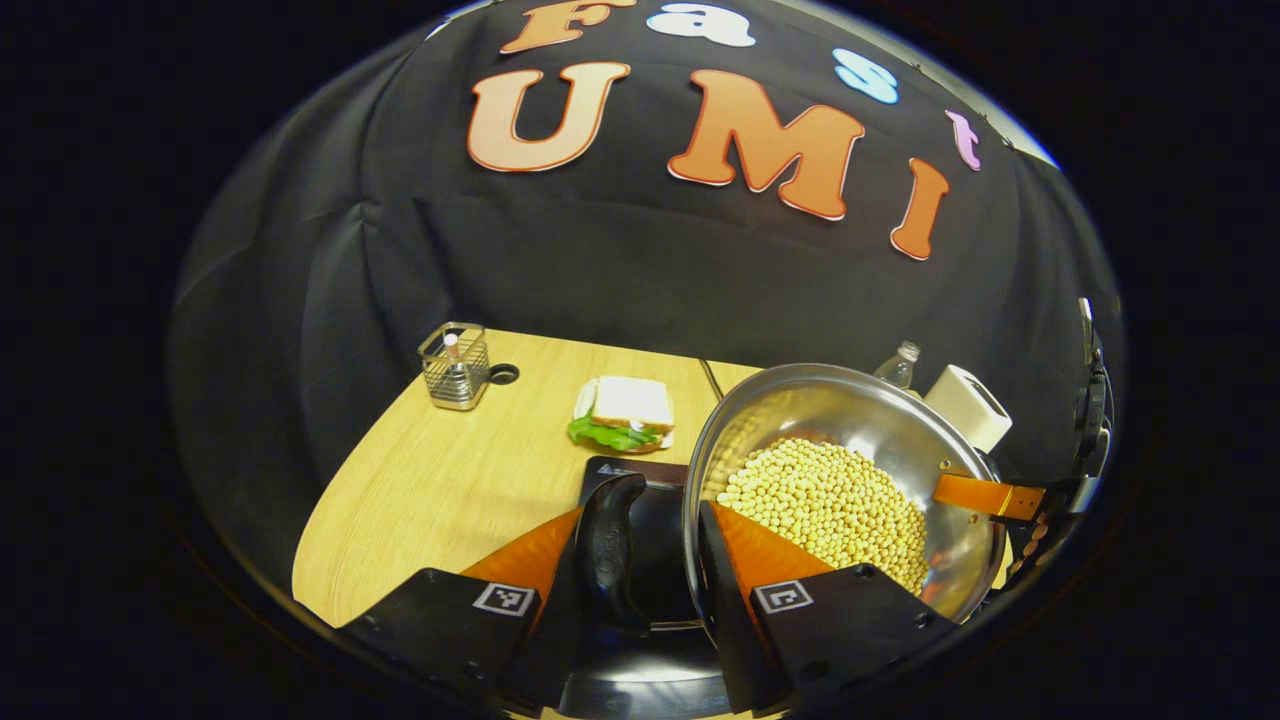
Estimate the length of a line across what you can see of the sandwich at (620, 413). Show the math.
Physical size ≈ 12.9 cm
Edge pixels: (574, 408), (673, 420)
Size in pixels = √((673 − 574)² + (420 − 408)²) = 100 px
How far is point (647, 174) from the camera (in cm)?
45.4
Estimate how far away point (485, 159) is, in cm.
43.0
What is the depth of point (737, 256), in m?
0.537
